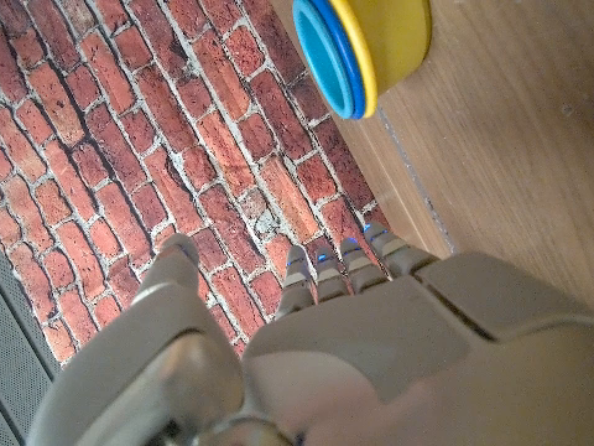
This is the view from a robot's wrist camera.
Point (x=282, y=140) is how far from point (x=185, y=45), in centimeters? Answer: 28.8cm.
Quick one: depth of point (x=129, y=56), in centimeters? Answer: 61.4cm.
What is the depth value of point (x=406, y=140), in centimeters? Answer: 27.4cm.
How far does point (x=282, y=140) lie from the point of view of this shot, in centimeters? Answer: 58.6cm.
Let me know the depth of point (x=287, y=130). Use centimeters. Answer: 58.4cm.
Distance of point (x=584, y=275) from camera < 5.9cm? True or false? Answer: False.
